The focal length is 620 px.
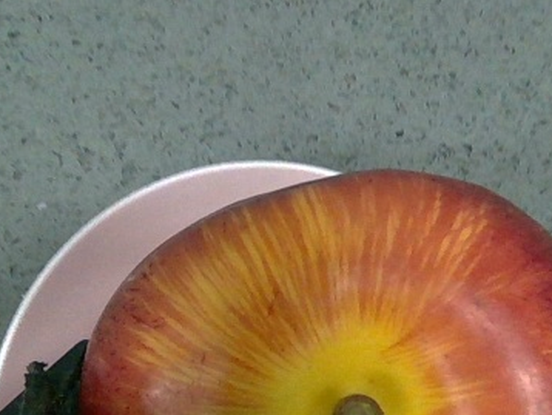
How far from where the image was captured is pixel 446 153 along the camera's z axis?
0.215 meters

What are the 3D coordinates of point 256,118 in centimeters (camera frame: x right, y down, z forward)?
(-0.7, -3.0, 21.3)

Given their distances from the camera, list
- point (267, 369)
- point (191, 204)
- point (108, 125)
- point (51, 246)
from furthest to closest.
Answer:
point (108, 125)
point (51, 246)
point (191, 204)
point (267, 369)

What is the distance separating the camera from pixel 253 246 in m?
0.075

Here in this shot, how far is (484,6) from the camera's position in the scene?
0.246 meters

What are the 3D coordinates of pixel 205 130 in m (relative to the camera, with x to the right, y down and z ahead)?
(-0.023, -0.025, 0.208)

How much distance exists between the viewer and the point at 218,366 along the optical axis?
2.77 inches

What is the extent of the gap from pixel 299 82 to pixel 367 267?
15.7cm

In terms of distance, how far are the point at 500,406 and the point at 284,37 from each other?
183mm

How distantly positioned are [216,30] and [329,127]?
0.055 metres

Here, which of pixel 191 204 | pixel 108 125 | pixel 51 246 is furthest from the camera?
pixel 108 125

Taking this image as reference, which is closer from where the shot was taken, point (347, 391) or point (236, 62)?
point (347, 391)

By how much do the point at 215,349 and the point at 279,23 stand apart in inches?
7.12

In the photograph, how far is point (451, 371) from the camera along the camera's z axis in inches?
2.75

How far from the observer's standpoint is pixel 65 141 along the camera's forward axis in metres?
0.201

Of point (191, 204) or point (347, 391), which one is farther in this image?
point (191, 204)

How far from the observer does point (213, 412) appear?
0.227 feet

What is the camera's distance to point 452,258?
7.3 cm

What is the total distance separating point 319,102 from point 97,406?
0.162 m

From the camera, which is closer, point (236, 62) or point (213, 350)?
point (213, 350)

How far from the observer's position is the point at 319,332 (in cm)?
7.2

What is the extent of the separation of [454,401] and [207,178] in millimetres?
95

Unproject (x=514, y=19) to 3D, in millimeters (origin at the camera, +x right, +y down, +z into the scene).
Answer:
(93, -73, 245)
